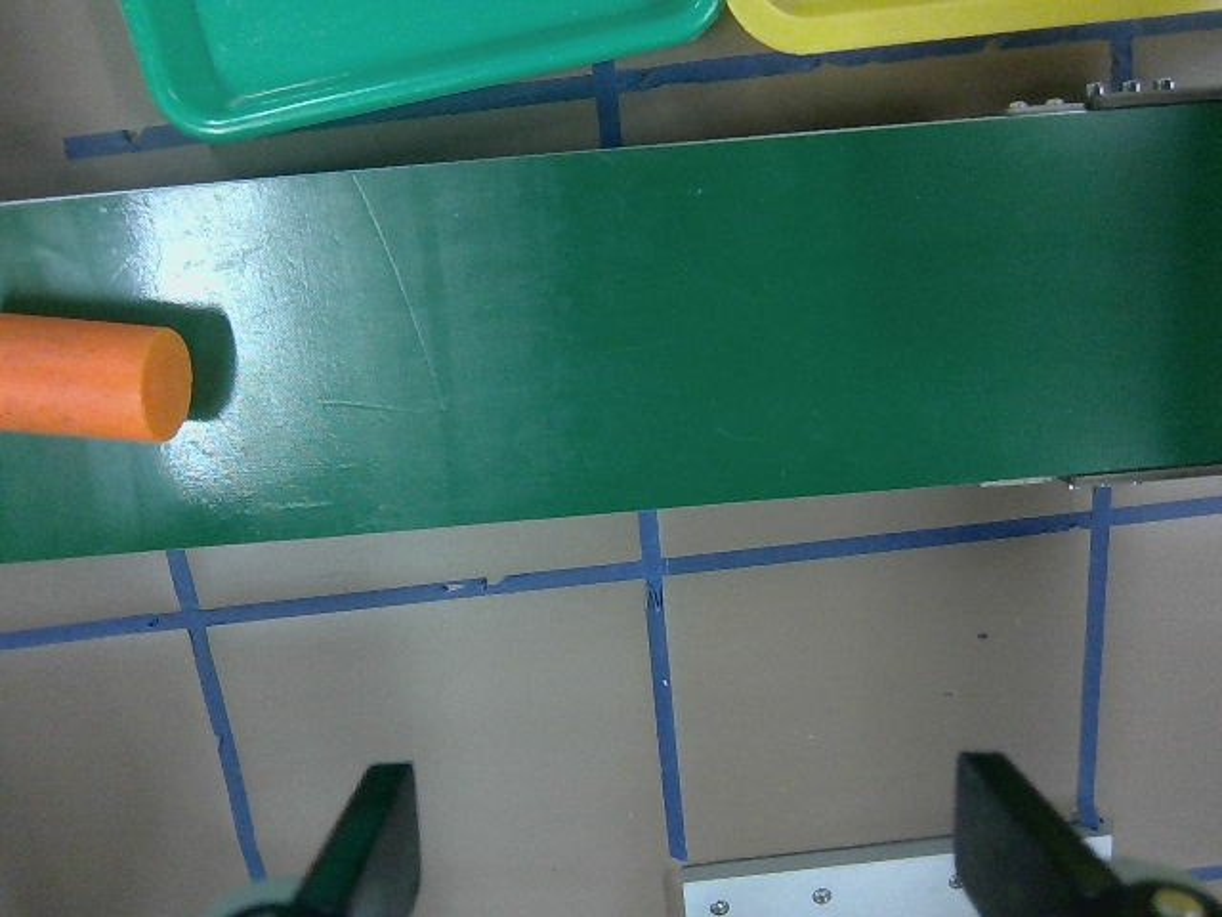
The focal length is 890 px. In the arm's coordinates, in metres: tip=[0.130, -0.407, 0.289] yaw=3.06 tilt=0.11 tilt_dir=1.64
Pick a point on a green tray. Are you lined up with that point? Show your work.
Green tray: pixel (235, 67)
Going straight down, the gripper lands at: (634, 482)
Gap right in the picture ≈ -0.172 m
Gap up in the picture ≈ 0.182 m
Picture right, in the arm's axes = (cos(yaw), sin(yaw)) = (cos(3.06), sin(3.06)) = (-0.997, 0.082)
Picture up, in the arm's axes = (-sin(yaw), cos(yaw)) = (-0.082, -0.997)
Move = gap right × picture right + gap up × picture up = -0.172 × (-0.997, 0.082) + 0.182 × (-0.082, -0.997) = (0.157, -0.196) m
New position = tip + move = (0.130, -0.407) + (0.157, -0.196) = (0.287, -0.603) m
Length of the move = √(0.157² + (-0.196)²) = 0.251 m
Lined up (within 0.02 m)? 0.251 ≥ 0.02, so no
